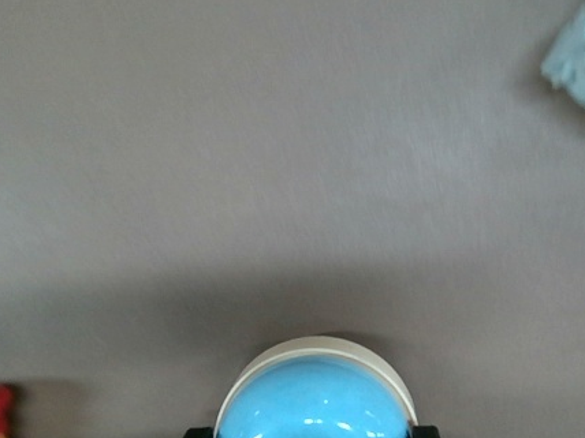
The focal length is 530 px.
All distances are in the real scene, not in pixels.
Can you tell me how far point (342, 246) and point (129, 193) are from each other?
73mm

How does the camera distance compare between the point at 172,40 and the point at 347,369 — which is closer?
the point at 347,369

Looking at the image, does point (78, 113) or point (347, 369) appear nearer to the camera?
point (347, 369)

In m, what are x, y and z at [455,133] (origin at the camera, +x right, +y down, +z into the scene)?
(0.053, -0.028, 0.171)

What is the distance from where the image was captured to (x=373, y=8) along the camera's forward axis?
0.572 ft

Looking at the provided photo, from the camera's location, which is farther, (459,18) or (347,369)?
(459,18)

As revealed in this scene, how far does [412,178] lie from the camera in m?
0.172

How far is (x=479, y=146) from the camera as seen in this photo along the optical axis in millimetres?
170

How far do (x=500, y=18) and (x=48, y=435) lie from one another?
8.11 inches

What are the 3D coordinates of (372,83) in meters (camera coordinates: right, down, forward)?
(0.026, -0.044, 0.174)

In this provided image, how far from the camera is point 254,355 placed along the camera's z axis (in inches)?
6.96

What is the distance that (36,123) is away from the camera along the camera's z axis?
18.6 centimetres

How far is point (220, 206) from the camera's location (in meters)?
0.179

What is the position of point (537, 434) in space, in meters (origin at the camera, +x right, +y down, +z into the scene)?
(0.082, 0.073, 0.165)

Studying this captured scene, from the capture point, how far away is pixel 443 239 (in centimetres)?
17.0

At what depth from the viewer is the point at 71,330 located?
0.603ft

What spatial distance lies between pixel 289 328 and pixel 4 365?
98 mm

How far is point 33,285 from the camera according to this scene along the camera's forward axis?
186 mm

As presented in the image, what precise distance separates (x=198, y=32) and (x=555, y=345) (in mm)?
157

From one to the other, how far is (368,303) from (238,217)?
0.169 ft

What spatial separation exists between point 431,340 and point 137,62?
0.134 metres
